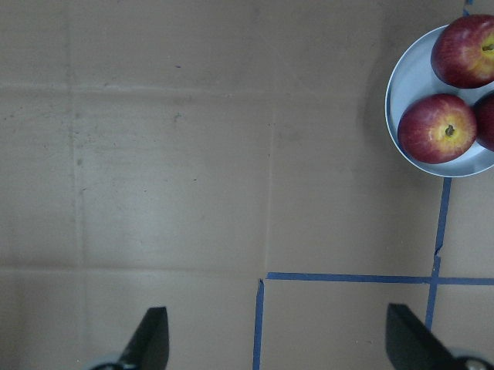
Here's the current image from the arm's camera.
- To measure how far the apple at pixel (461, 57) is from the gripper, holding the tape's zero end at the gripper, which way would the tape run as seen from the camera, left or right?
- right
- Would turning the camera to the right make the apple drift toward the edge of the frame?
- no
